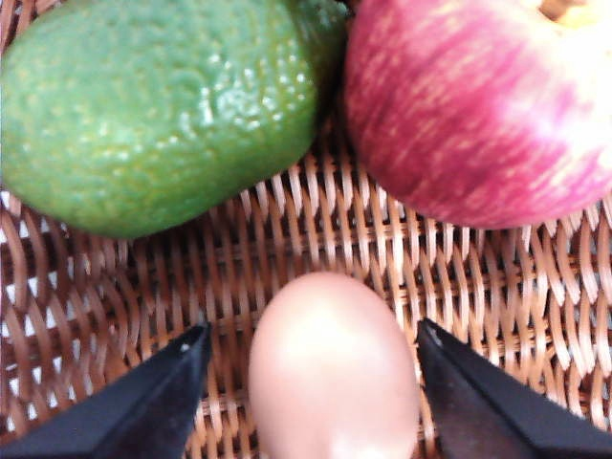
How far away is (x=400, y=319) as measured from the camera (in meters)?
0.136

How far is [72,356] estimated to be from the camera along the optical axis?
0.371 feet

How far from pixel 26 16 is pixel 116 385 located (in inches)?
3.71

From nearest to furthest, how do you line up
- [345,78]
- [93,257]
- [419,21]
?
[419,21] → [345,78] → [93,257]

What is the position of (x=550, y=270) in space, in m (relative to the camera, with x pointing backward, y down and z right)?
(-0.136, 0.013, 0.072)

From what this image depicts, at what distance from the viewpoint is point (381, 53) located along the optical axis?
0.251ft

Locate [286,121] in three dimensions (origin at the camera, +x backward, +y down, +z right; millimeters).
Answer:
(-92, -23, -7)

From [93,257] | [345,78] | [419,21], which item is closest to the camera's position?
[419,21]

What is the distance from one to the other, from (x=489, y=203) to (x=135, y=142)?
67 millimetres

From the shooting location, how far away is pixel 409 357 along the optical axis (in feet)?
0.363

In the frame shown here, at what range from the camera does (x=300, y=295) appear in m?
0.109

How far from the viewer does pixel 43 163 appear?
0.083m

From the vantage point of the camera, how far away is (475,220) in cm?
9.1

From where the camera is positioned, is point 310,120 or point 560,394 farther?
point 560,394

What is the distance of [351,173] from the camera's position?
0.136 m

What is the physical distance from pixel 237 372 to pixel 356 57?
0.329ft

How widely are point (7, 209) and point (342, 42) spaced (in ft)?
0.296

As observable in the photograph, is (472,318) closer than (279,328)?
No

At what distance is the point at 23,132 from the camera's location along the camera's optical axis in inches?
3.18

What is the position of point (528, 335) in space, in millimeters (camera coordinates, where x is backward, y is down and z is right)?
(-139, 34, 67)

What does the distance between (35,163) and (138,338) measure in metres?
0.068

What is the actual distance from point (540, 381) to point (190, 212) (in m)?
0.123

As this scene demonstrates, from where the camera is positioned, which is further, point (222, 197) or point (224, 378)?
point (224, 378)
